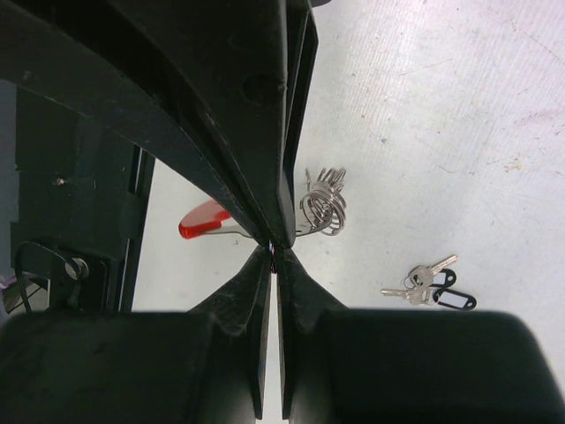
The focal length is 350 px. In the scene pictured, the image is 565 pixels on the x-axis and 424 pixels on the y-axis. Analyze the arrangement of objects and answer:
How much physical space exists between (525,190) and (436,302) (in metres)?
0.148

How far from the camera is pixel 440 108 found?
328 mm

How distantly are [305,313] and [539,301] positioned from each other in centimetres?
41.6

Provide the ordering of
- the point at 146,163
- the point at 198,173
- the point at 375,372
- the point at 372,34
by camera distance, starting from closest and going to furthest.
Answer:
the point at 375,372
the point at 198,173
the point at 372,34
the point at 146,163

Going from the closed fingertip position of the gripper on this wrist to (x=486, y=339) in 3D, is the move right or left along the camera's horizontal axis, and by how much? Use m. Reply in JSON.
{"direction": "right", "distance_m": 0.022}

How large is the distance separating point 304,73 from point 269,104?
0.055m

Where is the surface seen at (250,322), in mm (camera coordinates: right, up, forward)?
(-6, -23, 71)

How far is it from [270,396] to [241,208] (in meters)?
0.426

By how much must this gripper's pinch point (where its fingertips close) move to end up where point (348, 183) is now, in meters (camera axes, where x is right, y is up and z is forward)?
(0.073, 0.047, 0.210)

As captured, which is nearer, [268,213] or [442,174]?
[268,213]

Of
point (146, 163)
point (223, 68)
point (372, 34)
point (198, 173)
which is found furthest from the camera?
point (146, 163)

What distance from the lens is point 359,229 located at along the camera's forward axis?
0.373 meters

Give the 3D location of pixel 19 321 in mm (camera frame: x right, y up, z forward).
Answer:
(-25, -10, 33)

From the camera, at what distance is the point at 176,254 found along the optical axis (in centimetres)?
40.5

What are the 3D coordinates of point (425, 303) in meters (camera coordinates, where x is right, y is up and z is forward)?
(0.163, -0.104, 0.388)

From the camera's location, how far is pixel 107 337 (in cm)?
3.2

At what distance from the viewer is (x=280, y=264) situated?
121mm

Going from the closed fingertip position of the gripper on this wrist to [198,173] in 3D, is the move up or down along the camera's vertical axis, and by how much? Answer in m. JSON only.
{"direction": "up", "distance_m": 0.029}

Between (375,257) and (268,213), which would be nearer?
(268,213)

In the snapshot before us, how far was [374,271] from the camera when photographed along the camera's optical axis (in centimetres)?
38.6

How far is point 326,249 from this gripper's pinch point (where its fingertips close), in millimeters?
241

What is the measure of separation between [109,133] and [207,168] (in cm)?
33.2

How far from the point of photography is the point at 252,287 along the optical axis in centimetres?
9.6

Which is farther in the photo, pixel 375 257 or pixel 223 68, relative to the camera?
pixel 375 257

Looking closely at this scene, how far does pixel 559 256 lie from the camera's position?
0.360m

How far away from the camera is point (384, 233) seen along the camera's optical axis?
371 millimetres

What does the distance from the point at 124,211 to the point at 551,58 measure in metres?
0.450
